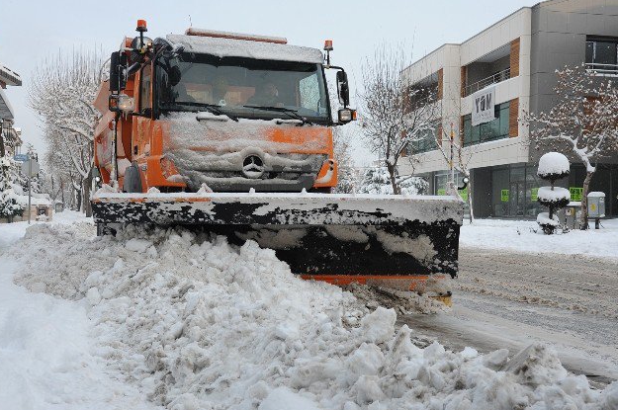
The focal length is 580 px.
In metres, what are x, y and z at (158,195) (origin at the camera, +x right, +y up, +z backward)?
(-1.27, 0.08, -4.91)

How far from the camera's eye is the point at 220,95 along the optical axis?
602cm

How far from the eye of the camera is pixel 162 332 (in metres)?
3.61

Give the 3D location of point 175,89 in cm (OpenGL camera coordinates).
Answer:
(-136, 118, -592)

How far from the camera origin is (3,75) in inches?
1001

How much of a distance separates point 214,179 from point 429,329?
2.62 metres

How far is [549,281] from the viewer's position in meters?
7.57

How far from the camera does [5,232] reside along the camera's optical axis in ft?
46.0

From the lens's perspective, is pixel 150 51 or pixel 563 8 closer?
pixel 150 51

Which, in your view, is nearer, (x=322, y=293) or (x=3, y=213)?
(x=322, y=293)

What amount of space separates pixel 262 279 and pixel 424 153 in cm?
3363

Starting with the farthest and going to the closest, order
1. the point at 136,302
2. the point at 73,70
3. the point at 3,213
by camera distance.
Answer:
the point at 73,70 > the point at 3,213 > the point at 136,302

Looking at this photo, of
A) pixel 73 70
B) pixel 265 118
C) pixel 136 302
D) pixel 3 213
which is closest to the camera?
pixel 136 302

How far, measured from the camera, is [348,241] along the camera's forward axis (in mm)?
5107

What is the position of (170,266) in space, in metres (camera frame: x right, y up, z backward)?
(-1.11, -0.49, -4.66)

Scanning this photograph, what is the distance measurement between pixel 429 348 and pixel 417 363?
20 centimetres

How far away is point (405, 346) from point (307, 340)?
0.62 meters

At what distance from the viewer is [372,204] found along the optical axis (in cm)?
487

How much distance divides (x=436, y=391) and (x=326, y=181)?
164 inches

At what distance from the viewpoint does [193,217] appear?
4.83 metres

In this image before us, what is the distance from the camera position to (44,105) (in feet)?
103

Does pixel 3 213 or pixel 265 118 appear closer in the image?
pixel 265 118

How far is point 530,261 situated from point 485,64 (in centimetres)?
2483
